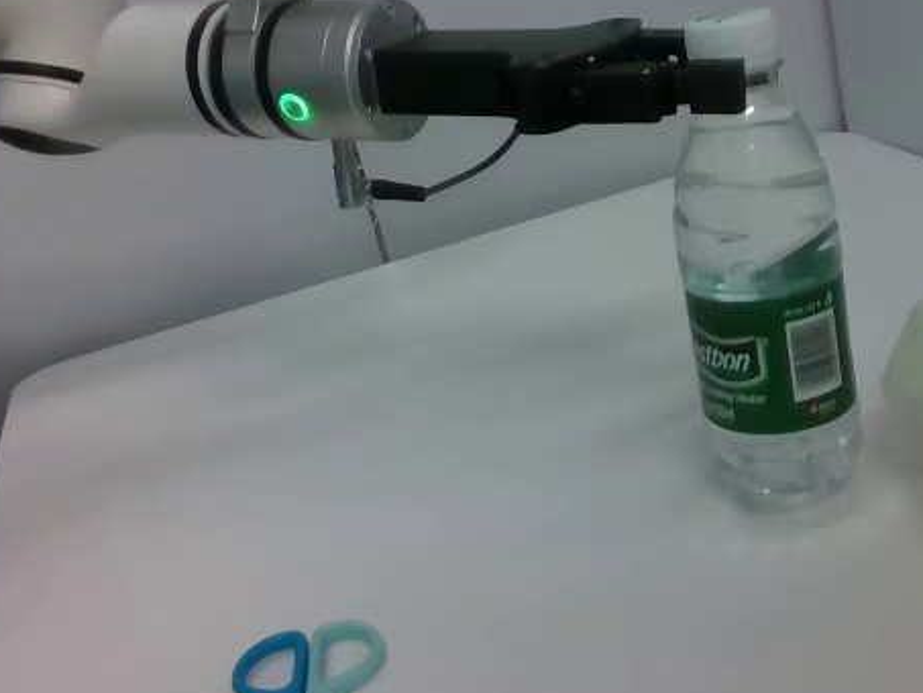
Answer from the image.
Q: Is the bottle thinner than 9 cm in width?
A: Yes
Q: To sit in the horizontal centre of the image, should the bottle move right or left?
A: Left
